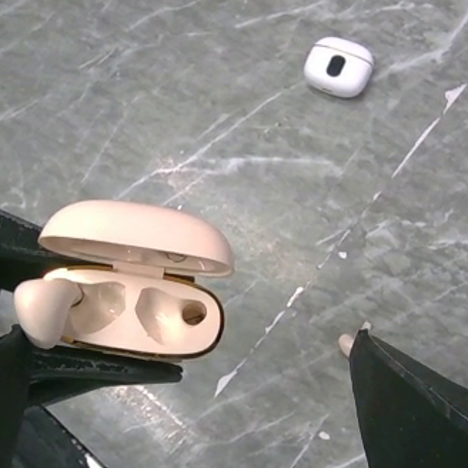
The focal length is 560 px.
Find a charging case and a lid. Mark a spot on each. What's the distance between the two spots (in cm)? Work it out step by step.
Charging case: pixel (133, 301), depth ≈ 15.9 cm
Lid: pixel (133, 233), depth ≈ 14.4 cm
Difference in the image plane ≈ 1.8 cm
Depth difference = 15.9 - 14.4 = 1.5 cm
Total distance = sqrt(difference in the image plane^2 + depth difference^2) = sqrt(1.8^2 + 1.5^2) = 2.3 cm
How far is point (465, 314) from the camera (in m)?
0.429
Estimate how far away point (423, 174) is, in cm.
45.3
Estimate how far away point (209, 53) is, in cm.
50.4
